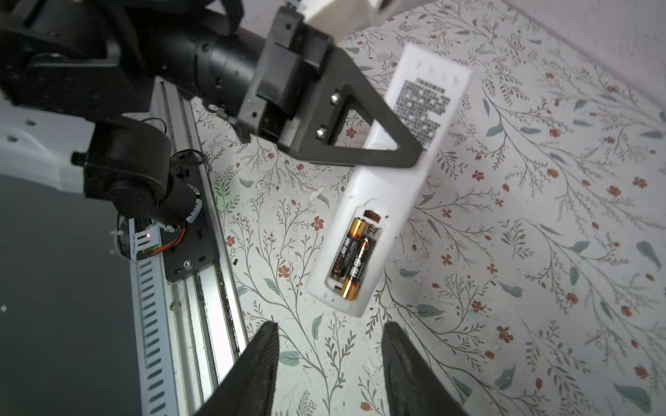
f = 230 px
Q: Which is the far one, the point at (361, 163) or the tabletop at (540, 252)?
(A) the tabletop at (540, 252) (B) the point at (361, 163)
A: (A)
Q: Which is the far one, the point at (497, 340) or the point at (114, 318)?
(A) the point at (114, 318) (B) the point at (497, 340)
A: (A)
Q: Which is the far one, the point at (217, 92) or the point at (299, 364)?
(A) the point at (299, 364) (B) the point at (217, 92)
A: (A)
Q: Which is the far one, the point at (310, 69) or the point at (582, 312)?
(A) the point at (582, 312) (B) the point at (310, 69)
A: (A)
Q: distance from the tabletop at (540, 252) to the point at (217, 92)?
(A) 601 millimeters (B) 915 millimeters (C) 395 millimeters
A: (C)
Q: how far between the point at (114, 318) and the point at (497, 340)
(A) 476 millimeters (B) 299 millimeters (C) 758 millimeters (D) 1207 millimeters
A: (A)
